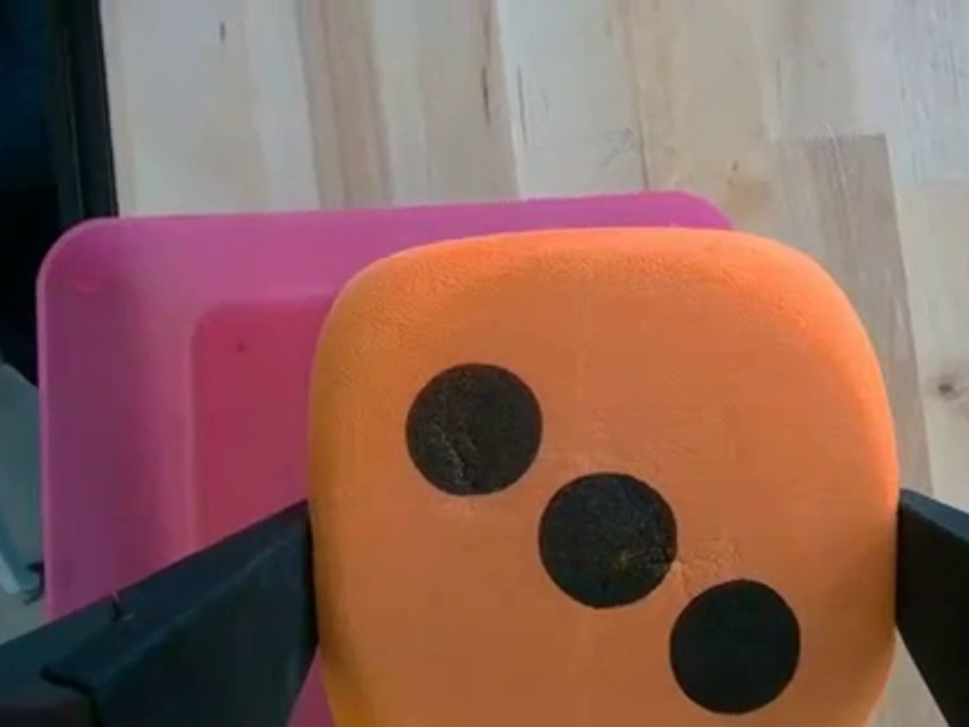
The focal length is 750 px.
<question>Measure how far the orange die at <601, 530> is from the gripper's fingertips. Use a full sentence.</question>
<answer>The straight-line distance between the gripper tips and the orange die at <601, 530> is 2.2 cm.</answer>
